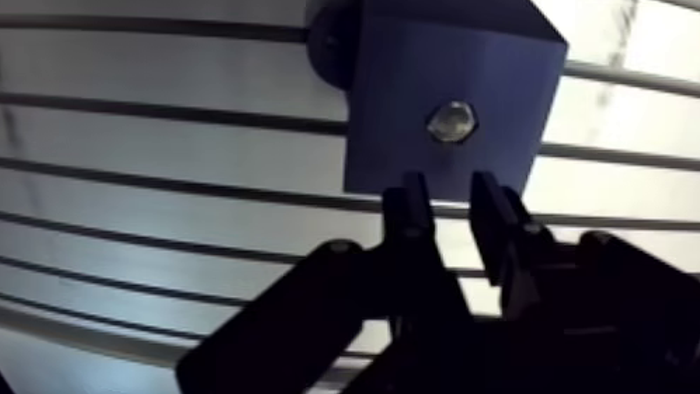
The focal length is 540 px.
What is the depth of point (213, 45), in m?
0.258
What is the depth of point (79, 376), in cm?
41.6
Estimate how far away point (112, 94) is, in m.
0.273
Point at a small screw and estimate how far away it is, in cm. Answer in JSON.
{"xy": [453, 119], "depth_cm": 19.5}
